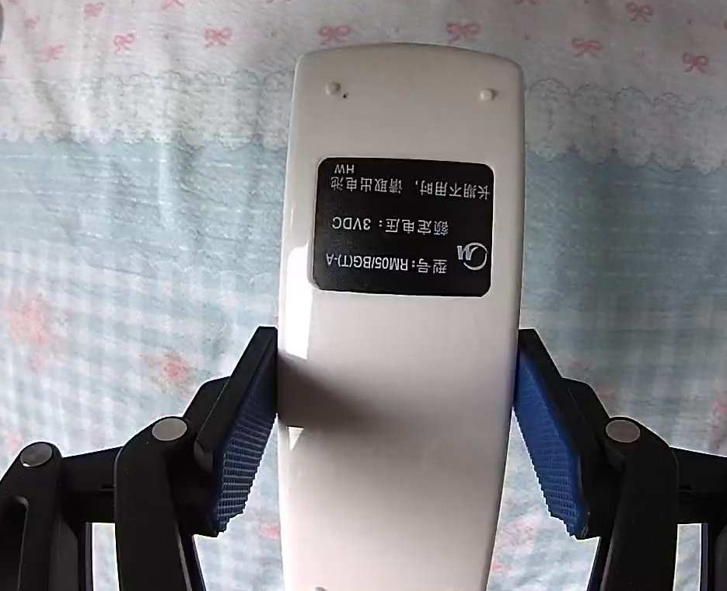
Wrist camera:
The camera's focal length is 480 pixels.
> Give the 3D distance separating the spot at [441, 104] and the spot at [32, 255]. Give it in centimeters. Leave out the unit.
31.1
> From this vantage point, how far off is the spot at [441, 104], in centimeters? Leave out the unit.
10.3
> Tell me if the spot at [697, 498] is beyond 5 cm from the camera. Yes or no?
Yes
